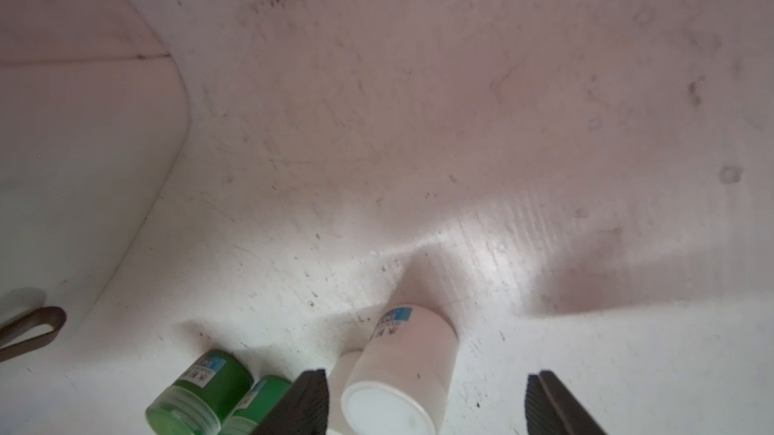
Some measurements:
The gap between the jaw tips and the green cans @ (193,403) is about 13.8 cm.
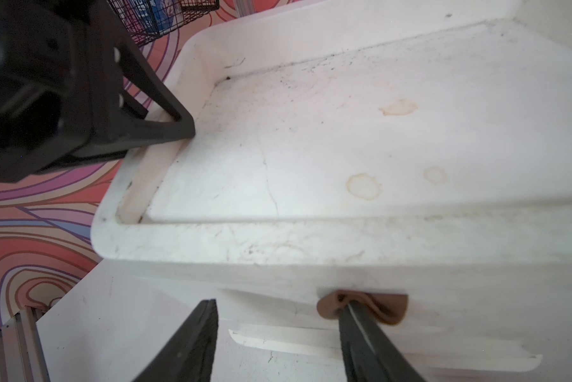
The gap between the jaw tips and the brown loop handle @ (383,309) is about 4.1 cm.
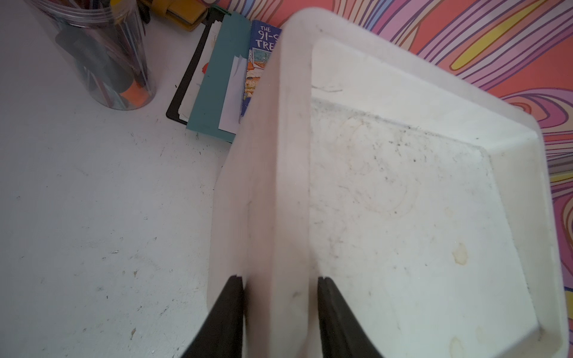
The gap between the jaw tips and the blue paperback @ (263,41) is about 39.5 cm.
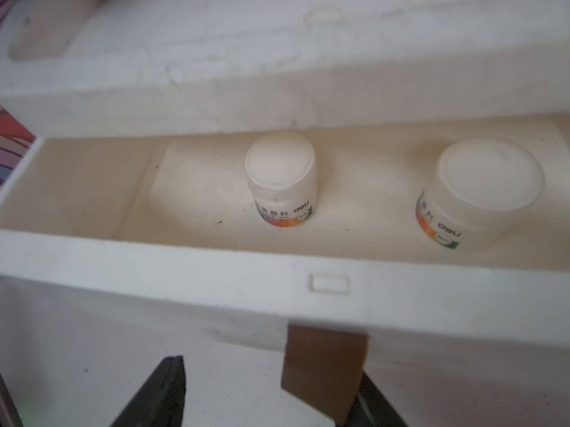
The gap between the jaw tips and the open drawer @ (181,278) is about 4.5 cm.
